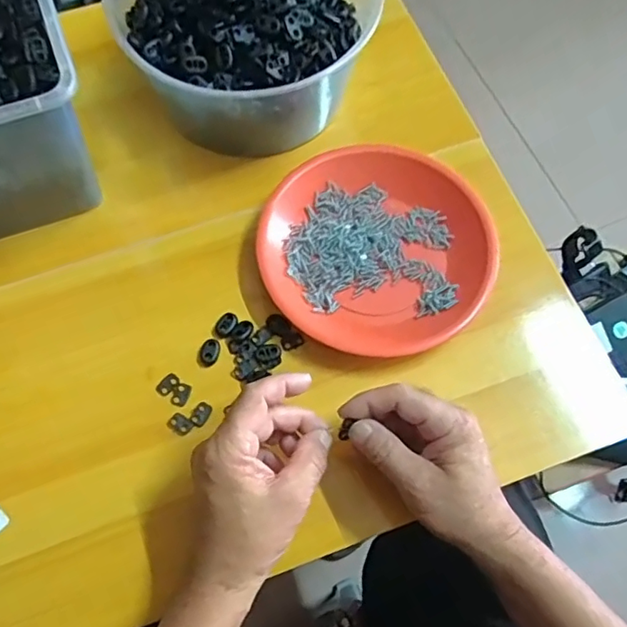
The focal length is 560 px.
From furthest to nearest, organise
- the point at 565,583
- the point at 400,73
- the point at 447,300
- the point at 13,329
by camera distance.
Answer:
the point at 400,73
the point at 13,329
the point at 447,300
the point at 565,583

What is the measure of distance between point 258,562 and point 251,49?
1.272ft

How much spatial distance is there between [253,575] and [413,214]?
332 mm

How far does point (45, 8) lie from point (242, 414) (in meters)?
0.315

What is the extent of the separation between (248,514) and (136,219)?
354mm

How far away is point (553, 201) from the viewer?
3.971 feet

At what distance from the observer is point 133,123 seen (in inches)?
21.02

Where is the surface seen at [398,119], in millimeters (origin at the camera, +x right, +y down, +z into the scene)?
(88, -201, 608)

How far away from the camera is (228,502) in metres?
0.325

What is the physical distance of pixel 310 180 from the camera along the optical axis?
505 millimetres

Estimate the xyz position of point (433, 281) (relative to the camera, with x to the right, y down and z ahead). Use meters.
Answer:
(0.102, -0.026, 0.482)

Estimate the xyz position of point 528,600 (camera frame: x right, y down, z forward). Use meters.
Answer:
(0.136, 0.182, 0.342)

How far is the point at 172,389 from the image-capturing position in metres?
0.440

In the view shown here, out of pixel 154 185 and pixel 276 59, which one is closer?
pixel 276 59

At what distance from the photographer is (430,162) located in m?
0.500

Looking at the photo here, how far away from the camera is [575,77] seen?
1298mm

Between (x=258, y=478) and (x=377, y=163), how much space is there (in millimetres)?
307

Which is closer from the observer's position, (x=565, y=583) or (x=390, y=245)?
(x=565, y=583)

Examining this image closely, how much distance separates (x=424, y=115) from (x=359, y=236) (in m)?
0.182

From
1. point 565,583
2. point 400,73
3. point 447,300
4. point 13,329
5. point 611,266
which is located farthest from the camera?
point 611,266

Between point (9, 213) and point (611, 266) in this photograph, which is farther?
point (611, 266)

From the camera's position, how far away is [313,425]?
383 millimetres

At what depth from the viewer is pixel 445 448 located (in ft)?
1.170
